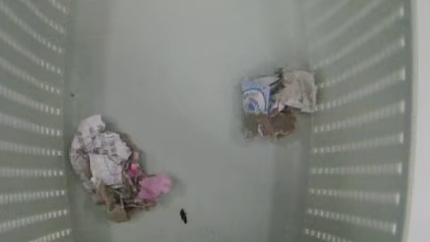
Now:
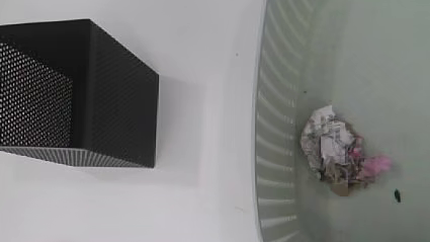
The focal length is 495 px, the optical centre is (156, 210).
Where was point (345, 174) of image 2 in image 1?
[120, 199]
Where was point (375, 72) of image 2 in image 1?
[150, 72]
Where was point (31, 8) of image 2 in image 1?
out of view
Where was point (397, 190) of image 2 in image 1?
[182, 210]
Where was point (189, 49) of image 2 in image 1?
out of view
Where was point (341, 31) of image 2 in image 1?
[108, 21]
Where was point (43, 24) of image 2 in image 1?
out of view
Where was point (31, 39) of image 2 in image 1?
out of view
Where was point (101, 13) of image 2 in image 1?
out of view
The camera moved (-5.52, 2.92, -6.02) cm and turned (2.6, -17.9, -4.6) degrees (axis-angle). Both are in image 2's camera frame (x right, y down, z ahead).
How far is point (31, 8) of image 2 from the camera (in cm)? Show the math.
Match in image 1: out of view, so can't triangulate
Estimated depth ≈ 41.9 cm
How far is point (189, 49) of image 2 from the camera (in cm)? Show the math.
Match in image 1: out of view, so can't triangulate
Estimated depth ≈ 36.8 cm
